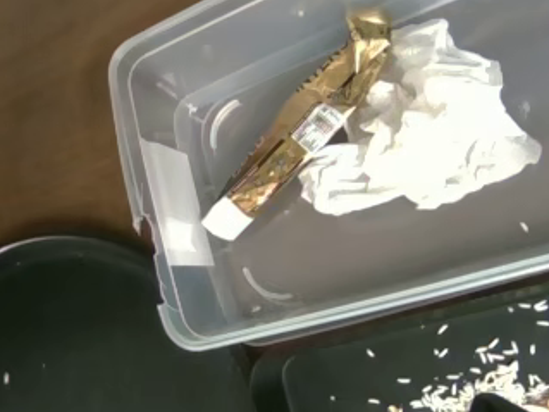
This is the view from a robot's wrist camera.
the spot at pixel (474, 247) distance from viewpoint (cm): 35.5
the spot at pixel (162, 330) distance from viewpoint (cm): 40.4
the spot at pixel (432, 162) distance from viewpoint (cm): 32.4
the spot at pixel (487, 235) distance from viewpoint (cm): 35.4
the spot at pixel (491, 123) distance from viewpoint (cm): 34.0
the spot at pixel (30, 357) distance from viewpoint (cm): 43.4
